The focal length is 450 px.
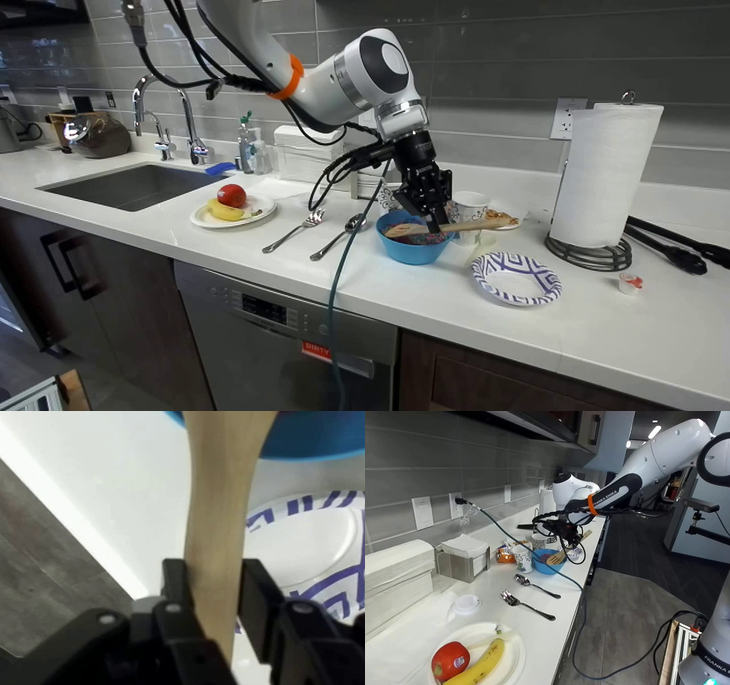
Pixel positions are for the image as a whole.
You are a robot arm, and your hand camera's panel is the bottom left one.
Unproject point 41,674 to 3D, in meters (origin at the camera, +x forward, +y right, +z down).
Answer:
(0.095, -0.030, 0.027)

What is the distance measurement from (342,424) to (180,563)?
0.333 ft

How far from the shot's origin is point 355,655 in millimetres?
104

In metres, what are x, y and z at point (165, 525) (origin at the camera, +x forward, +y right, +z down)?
(0.314, -0.012, -0.016)

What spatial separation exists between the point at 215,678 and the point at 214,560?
7.4 centimetres

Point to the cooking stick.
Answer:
(219,463)

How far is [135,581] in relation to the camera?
358mm

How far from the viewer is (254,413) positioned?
15.3 centimetres

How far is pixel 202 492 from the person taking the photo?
0.520 ft

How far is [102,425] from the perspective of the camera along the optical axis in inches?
9.73

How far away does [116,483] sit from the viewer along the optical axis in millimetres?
280

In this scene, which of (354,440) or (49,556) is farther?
(49,556)

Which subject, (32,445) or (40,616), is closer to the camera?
(32,445)

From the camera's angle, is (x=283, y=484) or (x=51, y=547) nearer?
(x=283, y=484)

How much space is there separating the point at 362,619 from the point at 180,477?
176mm

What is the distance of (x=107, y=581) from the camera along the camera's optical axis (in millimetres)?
1740

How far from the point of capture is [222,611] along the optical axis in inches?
6.53

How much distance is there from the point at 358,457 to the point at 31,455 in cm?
19.9
